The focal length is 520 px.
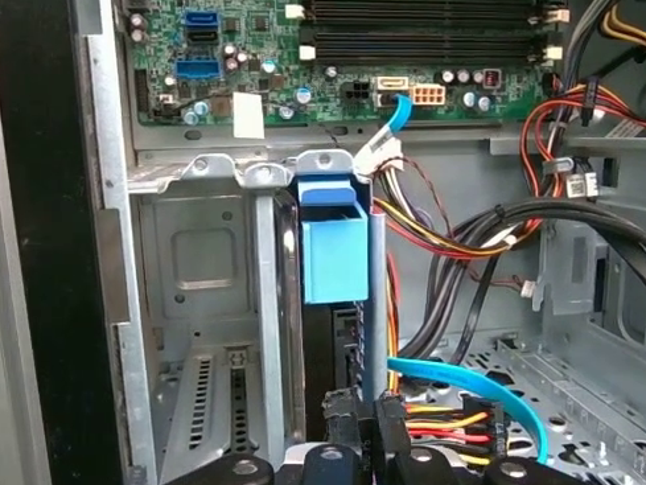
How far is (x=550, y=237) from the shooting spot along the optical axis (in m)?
0.291

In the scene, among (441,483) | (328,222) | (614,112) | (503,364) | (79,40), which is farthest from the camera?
(503,364)

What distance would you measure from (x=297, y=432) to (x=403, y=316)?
17.1cm

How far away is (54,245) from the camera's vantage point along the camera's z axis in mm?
136

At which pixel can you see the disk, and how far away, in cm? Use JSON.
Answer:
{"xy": [334, 250], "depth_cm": 16.8}

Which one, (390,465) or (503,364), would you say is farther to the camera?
(503,364)

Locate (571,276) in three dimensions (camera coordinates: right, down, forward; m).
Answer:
(0.143, 0.020, 0.299)

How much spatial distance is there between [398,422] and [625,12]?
327 mm

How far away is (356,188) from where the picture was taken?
167mm

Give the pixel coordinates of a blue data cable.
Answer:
[485,389]

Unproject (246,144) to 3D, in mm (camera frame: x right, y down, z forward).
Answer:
(-44, -56, 299)

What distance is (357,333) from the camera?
180 millimetres

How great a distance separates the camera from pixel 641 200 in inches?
10.28

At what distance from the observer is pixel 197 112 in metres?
0.286

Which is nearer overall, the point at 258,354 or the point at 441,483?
the point at 441,483

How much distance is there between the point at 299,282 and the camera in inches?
6.83

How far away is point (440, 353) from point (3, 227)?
279 millimetres

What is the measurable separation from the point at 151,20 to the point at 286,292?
0.186m

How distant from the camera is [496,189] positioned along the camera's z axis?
0.341 m
